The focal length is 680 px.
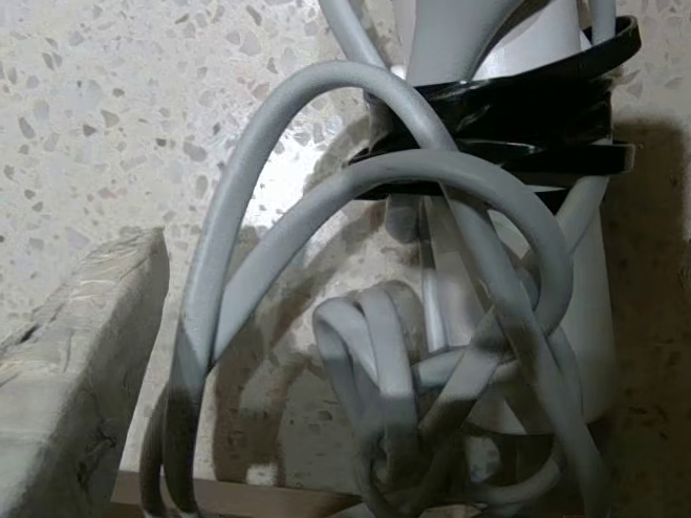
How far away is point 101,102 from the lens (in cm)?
18.3

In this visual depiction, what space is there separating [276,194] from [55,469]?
104mm

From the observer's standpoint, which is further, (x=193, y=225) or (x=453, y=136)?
(x=193, y=225)

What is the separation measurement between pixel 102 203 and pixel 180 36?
4.9cm

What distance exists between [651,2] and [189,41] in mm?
118

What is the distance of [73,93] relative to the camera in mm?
183

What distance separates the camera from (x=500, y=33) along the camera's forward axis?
126 millimetres

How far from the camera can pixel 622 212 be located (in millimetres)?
171

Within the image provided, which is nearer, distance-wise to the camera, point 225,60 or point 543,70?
point 543,70

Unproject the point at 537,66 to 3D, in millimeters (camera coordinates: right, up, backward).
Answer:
(35, 35, -124)

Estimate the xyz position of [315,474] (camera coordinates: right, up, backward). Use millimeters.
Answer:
(-8, -59, -182)

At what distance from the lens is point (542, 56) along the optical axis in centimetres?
12.4

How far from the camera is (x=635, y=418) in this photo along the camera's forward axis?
0.173 metres

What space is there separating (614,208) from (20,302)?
0.162 meters

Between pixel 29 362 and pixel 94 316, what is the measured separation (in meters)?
0.012

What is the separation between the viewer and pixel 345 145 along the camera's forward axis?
0.575 ft

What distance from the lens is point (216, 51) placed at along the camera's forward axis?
179 mm

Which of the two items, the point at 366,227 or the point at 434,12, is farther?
the point at 366,227

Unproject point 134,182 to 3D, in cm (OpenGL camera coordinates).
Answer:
(-5.6, 2.0, -18.4)

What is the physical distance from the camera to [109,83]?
0.598 ft
